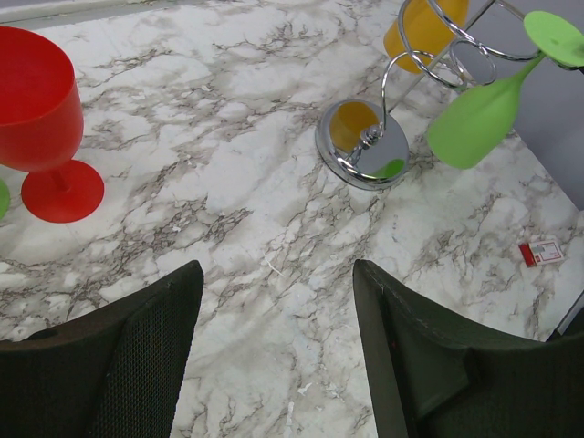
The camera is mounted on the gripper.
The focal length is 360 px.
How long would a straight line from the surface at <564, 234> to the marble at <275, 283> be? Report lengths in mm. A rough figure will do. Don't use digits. Five hundred thirty-eight millimetres.
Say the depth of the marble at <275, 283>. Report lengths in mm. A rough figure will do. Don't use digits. Four hundred fourteen millimetres.
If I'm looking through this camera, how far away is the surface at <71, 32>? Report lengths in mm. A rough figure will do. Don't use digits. Four hundred forty-four millimetres.
